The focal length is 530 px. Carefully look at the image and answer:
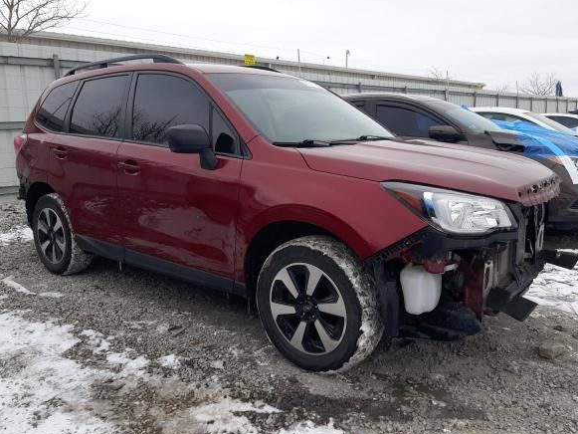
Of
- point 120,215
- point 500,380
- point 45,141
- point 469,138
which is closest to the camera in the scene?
point 500,380

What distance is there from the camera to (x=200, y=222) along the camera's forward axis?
3351 mm

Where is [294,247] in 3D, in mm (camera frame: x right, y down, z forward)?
(32, 166, 2911)

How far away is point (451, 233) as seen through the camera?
2.51 metres

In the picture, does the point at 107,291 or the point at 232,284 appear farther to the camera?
the point at 107,291

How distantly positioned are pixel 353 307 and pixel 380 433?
0.61 metres

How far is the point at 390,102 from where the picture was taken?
627cm

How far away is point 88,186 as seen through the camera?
13.6ft

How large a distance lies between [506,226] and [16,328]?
3161 millimetres

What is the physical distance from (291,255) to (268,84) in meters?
1.43

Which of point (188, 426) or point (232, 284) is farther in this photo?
point (232, 284)

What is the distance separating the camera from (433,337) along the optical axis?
109 inches

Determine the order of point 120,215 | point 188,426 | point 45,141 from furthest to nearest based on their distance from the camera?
point 45,141 > point 120,215 > point 188,426

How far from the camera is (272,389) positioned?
282cm

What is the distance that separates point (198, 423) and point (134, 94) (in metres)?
2.45

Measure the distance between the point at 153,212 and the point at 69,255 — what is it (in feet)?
4.59

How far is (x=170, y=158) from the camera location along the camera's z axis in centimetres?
349

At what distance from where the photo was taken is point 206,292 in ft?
14.2

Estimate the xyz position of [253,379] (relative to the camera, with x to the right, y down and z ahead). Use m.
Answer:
(-0.20, 0.90, 2.93)

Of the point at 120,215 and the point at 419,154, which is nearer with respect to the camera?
the point at 419,154

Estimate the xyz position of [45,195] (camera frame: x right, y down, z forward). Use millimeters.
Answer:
(-2145, -188, 4680)

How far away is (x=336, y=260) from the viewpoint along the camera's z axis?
275 cm

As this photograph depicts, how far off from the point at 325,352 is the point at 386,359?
0.50 m
